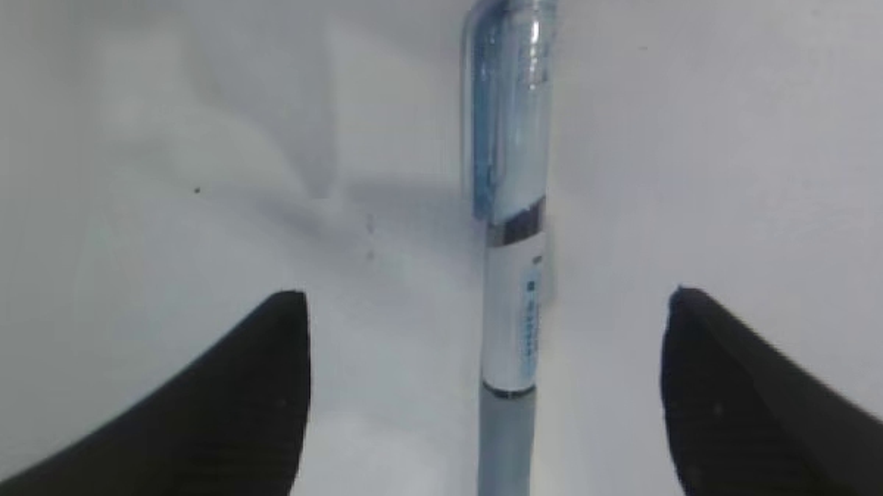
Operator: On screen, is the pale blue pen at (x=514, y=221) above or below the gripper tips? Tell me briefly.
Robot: The pale blue pen at (x=514, y=221) appears above the gripper tips in the photo.
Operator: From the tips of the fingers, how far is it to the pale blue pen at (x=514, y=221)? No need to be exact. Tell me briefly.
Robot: roughly 29 mm
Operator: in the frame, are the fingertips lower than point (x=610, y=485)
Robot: no
